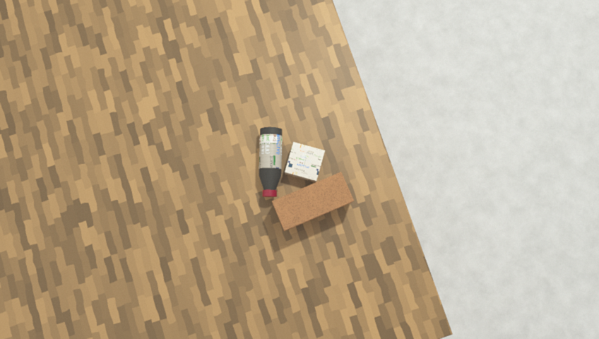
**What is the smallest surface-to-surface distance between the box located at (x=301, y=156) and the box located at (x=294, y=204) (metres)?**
0.005

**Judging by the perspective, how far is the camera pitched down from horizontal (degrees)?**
83

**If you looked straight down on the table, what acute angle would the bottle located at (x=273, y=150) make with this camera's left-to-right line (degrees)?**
89

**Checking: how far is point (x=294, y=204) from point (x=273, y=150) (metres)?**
0.124

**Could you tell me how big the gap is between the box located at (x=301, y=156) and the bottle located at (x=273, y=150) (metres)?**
0.007

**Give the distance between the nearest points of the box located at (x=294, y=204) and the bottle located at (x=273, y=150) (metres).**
0.008

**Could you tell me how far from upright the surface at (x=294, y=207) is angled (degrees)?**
90

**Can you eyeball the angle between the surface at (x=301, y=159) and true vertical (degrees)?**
90

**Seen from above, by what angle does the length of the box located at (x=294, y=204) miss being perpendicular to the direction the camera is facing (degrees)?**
23

